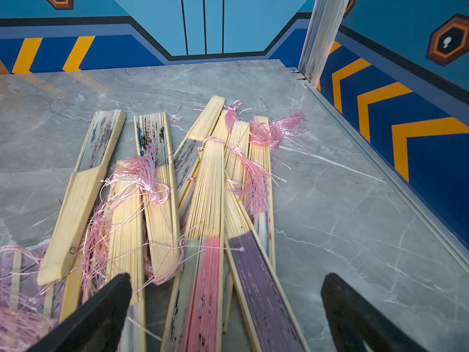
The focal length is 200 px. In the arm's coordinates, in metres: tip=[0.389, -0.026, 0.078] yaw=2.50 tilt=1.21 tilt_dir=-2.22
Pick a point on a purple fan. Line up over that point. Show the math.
Purple fan: pixel (262, 286)
Where the gripper would land: (226, 310)
Offset right in the image ≈ 0.025 m
Offset up in the image ≈ 0.012 m
Image right, in the arm's axes = (cos(yaw), sin(yaw)) = (cos(2.50), sin(2.50)) = (-0.801, 0.598)
Image up, in the arm's axes = (-sin(yaw), cos(yaw)) = (-0.598, -0.801)
Move = offset right × image right + offset up × image up = 0.025 × (-0.801, 0.598) + 0.012 × (-0.598, -0.801) = (-0.027, 0.005) m
Target = tip + move = (0.389, -0.026) + (-0.027, 0.005) = (0.362, -0.021) m
Distance to move = √((-0.027)² + 0.005²) = 0.027 m
Already lined up (within 0.02 m)? 0.027 ≥ 0.02, so no
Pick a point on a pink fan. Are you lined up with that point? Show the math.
Pink fan: pixel (203, 289)
Where the gripper would land: (226, 310)
Offset right in the image ≈ -0.015 m
Offset up in the image ≈ 0.007 m
Image right, in the arm's axes = (cos(yaw), sin(yaw)) = (cos(2.50), sin(2.50)) = (-0.801, 0.598)
Image up, in the arm's axes = (-sin(yaw), cos(yaw)) = (-0.598, -0.801)
Move = offset right × image right + offset up × image up = -0.015 × (-0.801, 0.598) + 0.007 × (-0.598, -0.801) = (0.008, -0.015) m
Target = tip + move = (0.389, -0.026) + (0.008, -0.015) = (0.397, -0.041) m
Distance to move = √(0.008² + (-0.015)²) = 0.017 m
Lined up (within 0.02 m)? 0.017 < 0.02, so yes
